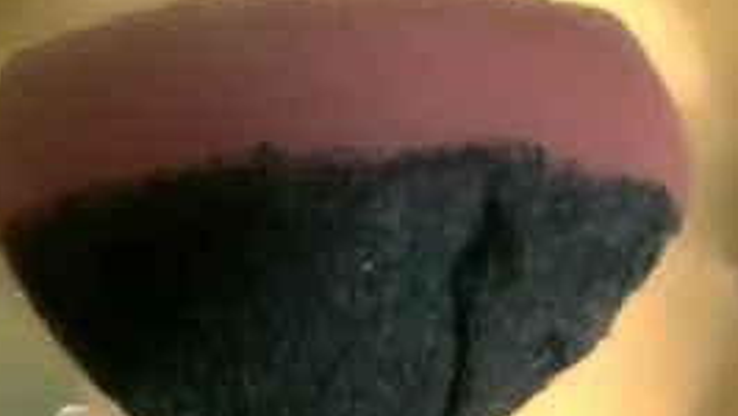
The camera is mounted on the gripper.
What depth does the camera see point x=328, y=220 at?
6.7 cm from the camera.

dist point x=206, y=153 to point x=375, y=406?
About 2.4 cm.

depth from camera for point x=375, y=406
Approximately 7.3 cm.

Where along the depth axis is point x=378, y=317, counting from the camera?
I'd say 7.0 cm.

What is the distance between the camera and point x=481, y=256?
Its depth is about 7.1 cm.

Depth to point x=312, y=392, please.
Approximately 7.1 cm.

